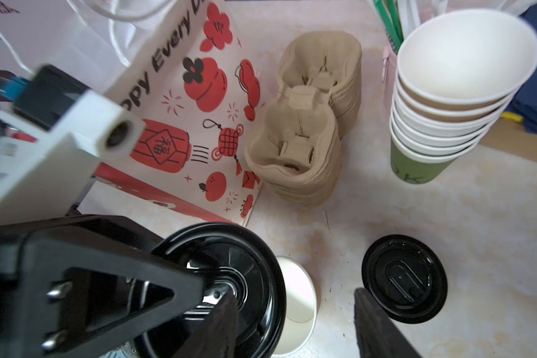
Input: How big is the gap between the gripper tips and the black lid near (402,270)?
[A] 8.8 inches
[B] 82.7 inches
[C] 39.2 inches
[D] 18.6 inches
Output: A
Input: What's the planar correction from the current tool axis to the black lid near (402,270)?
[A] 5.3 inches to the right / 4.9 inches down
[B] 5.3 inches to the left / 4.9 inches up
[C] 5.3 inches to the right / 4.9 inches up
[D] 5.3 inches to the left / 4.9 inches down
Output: A
